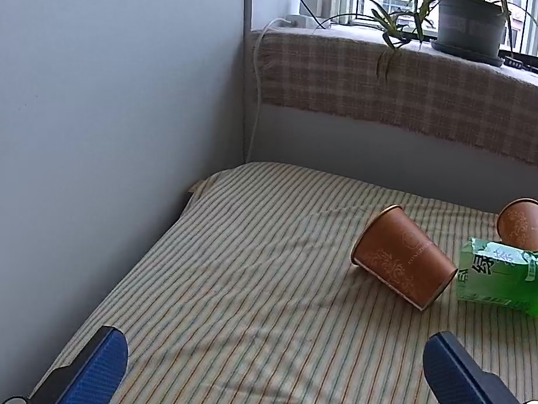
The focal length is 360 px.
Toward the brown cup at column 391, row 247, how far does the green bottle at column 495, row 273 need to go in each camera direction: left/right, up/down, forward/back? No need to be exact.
Left: 10 cm / up: 2 cm / forward: 2 cm
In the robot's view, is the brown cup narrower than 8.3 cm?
Yes
